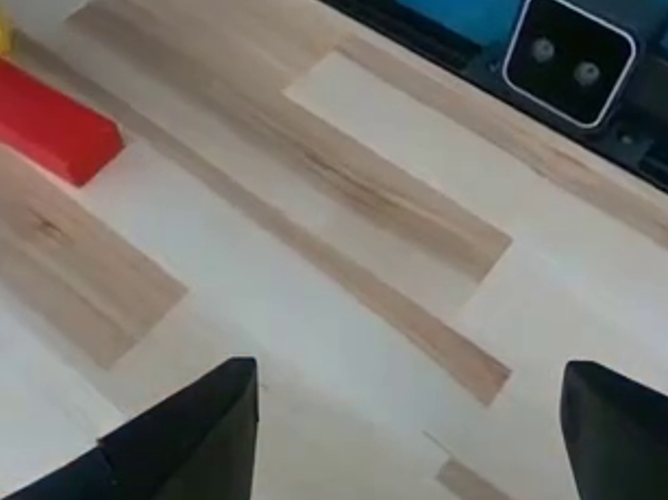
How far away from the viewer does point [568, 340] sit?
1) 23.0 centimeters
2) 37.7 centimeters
1) 23.0 centimeters
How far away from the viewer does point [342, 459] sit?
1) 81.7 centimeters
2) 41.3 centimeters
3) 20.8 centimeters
3) 20.8 centimeters
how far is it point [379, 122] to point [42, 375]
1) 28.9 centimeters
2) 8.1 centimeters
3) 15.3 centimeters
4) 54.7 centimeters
3) 15.3 centimeters
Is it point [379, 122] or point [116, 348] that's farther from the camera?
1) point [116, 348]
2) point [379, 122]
2) point [379, 122]
